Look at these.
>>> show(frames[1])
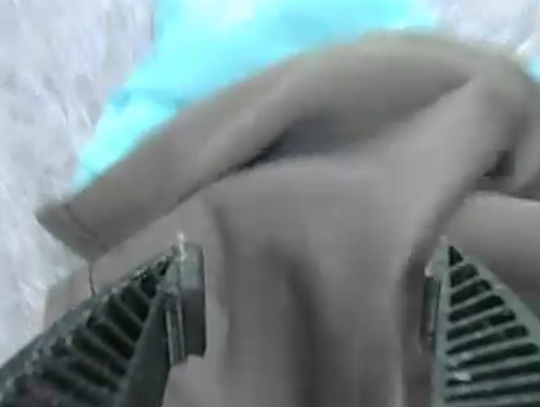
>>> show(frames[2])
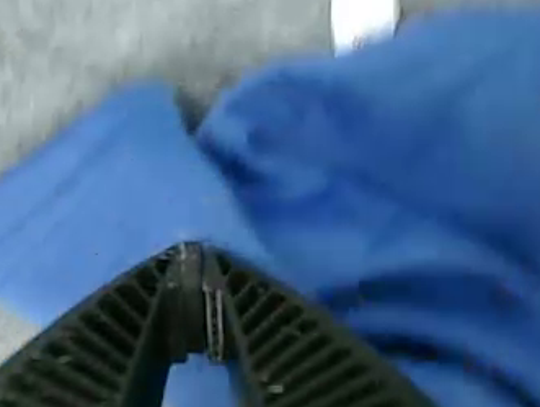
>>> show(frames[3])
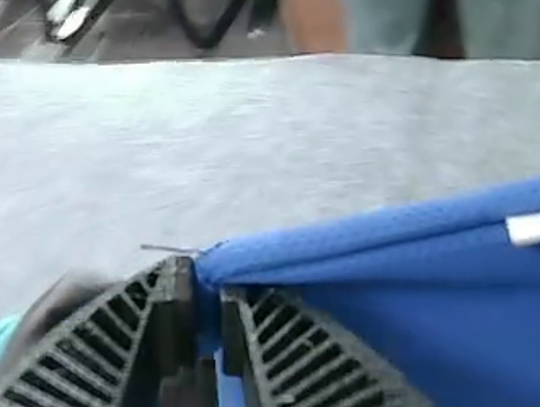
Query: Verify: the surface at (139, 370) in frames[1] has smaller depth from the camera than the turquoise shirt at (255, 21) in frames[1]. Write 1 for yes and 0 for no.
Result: 1
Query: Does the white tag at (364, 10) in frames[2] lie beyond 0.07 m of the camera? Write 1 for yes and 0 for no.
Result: 1
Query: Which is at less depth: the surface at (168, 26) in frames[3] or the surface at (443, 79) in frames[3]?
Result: The surface at (443, 79) in frames[3] is closest.
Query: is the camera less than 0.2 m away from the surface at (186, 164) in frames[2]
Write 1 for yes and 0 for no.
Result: 1
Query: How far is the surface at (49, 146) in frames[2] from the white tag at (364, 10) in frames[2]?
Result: 0.076 m or so.
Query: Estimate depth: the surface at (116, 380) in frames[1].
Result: The camera is 0.100 m from the surface at (116, 380) in frames[1].
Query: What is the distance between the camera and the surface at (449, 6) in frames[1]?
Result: Maybe 0.239 m.
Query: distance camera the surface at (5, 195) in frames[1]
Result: Depth: 0.223 m.
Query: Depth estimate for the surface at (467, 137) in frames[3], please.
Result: Maybe 0.456 m.
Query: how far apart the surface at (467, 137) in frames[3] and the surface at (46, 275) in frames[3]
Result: Around 0.269 m, point to point.
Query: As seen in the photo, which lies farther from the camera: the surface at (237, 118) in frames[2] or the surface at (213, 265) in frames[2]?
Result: The surface at (237, 118) in frames[2].
